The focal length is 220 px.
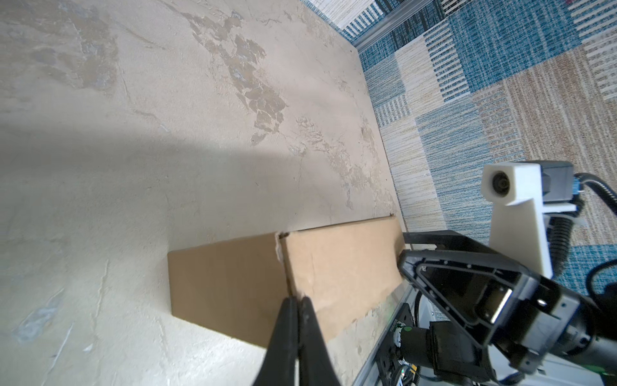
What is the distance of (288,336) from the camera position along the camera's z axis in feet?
0.229

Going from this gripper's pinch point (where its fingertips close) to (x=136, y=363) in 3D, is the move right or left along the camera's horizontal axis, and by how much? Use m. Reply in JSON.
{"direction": "left", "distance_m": 0.121}

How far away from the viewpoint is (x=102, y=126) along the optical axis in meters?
0.183

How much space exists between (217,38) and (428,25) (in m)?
0.657

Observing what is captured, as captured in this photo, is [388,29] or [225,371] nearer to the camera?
[225,371]

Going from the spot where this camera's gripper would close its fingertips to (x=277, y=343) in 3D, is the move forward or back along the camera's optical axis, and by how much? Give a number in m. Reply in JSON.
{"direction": "back", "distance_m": 0.026}

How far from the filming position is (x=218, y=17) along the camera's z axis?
1.008 ft

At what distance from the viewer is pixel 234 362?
217mm

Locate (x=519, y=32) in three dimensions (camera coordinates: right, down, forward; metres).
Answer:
(0.539, -0.344, 0.517)

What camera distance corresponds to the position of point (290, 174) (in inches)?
13.46

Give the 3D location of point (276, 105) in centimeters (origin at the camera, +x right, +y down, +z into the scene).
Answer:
(-3.2, -12.4, 35.5)

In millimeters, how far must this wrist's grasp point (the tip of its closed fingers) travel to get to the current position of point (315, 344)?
28

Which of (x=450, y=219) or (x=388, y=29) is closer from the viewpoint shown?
(x=450, y=219)

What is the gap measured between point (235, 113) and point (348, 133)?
326 mm

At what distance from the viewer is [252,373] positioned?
22.7cm

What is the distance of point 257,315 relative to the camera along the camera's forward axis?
0.108 m

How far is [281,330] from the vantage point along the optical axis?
0.073 meters

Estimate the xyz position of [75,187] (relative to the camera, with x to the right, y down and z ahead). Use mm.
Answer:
(-166, 1, 163)

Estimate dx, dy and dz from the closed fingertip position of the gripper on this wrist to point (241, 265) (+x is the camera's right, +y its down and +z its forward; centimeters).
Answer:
(-2.9, -1.0, 2.4)

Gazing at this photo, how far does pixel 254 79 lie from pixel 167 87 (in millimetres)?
136

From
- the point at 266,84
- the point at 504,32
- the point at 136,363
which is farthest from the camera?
the point at 504,32

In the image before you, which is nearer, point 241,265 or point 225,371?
point 241,265

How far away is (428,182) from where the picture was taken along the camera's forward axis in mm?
671

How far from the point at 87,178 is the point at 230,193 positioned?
123mm

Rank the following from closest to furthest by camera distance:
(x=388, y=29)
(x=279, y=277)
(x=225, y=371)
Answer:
(x=279, y=277)
(x=225, y=371)
(x=388, y=29)

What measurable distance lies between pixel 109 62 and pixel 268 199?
0.678 ft
